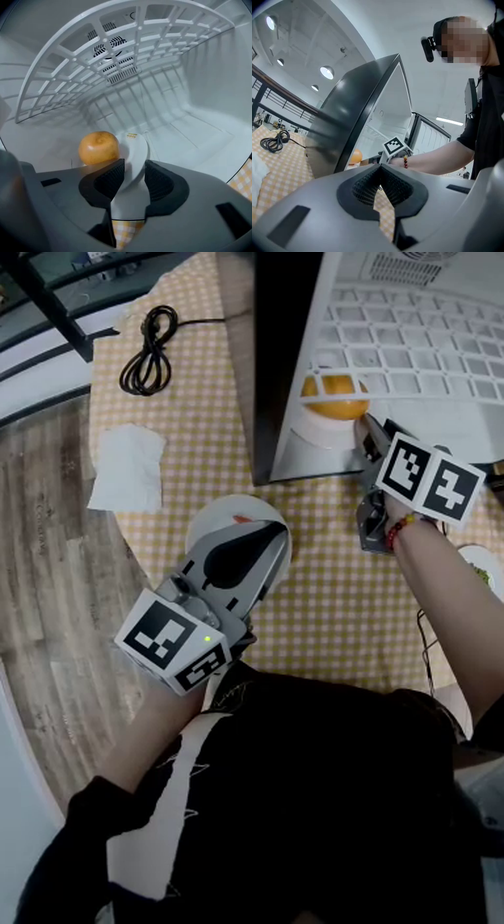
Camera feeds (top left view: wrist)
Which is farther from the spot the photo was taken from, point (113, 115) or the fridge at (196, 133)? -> point (113, 115)
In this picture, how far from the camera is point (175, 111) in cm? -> approximately 20.1 centimetres
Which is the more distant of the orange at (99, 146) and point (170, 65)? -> point (170, 65)
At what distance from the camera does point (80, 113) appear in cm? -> approximately 22.0 centimetres
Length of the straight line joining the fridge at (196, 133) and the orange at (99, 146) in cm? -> approximately 17.6 centimetres
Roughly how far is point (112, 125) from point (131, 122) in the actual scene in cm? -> approximately 6.3 centimetres
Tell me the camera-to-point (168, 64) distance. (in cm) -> approximately 15.3 centimetres
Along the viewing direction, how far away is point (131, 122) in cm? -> approximately 23.0 centimetres
